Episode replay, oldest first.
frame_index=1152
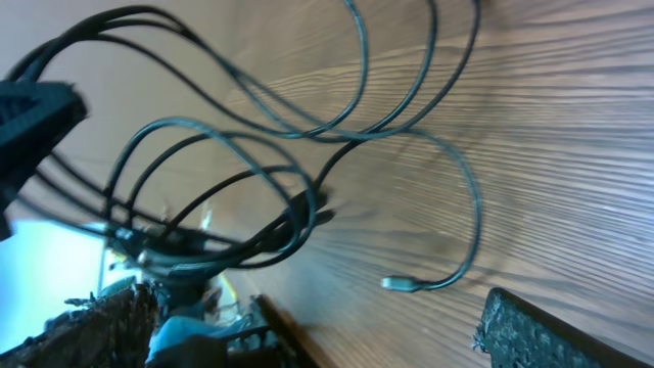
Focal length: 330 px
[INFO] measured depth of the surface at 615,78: 0.184 meters.
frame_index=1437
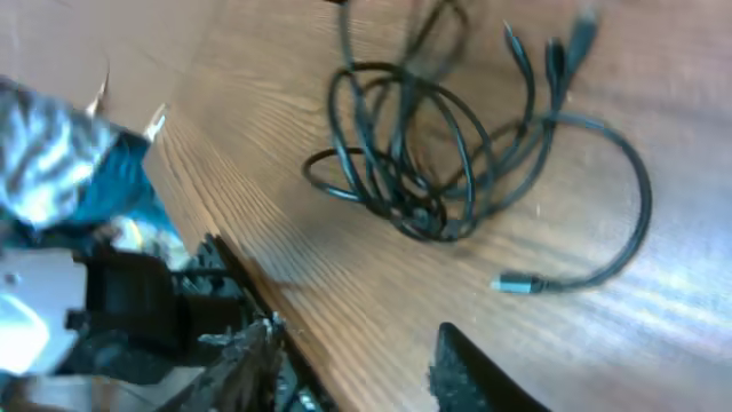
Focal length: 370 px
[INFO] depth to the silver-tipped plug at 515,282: 0.234 meters.
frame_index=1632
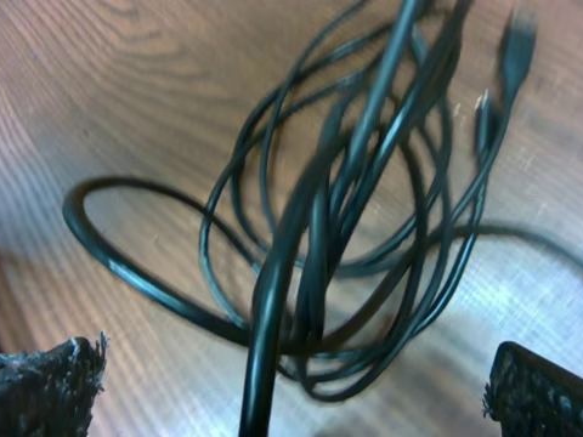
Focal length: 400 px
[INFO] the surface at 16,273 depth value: 0.253 meters.
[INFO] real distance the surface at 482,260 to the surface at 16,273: 0.272 meters.
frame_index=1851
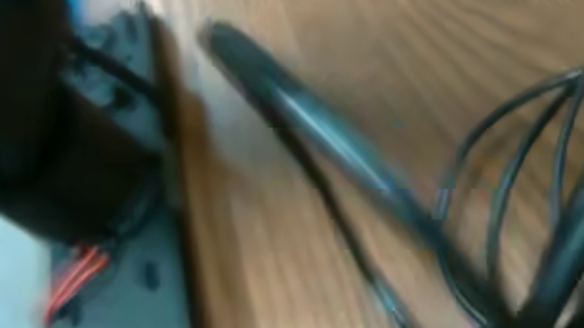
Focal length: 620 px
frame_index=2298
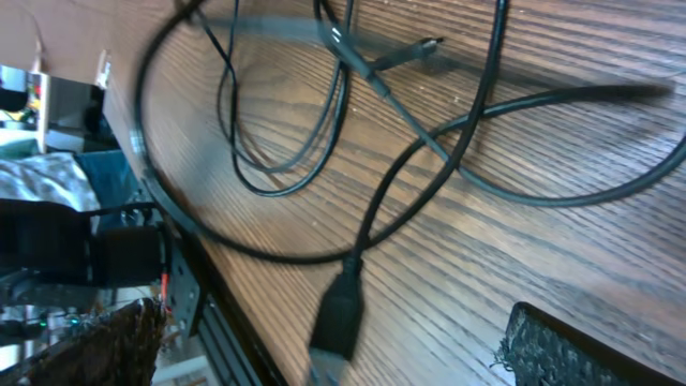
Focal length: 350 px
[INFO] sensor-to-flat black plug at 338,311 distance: 0.228 meters.
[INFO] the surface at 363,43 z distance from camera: 0.216 meters.
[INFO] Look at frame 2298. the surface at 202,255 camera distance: 0.369 meters.
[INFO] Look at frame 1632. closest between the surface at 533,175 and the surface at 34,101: The surface at 533,175.
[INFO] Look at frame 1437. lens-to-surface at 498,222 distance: 0.255 meters.
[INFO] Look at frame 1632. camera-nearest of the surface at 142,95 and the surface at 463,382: The surface at 463,382.
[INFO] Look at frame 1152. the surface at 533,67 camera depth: 0.221 meters.
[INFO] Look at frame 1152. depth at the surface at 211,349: 0.363 meters.
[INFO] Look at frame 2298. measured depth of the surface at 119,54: 0.668 meters.
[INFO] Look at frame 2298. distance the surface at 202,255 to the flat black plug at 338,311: 0.203 meters.
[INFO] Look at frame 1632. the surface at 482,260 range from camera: 0.169 meters.
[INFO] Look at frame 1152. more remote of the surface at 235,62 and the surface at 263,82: The surface at 235,62.
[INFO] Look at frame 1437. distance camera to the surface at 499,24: 0.299 meters.
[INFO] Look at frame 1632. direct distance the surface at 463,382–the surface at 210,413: 0.115 meters.
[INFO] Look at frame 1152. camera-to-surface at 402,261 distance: 0.304 meters.
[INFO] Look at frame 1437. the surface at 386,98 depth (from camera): 0.356 meters.
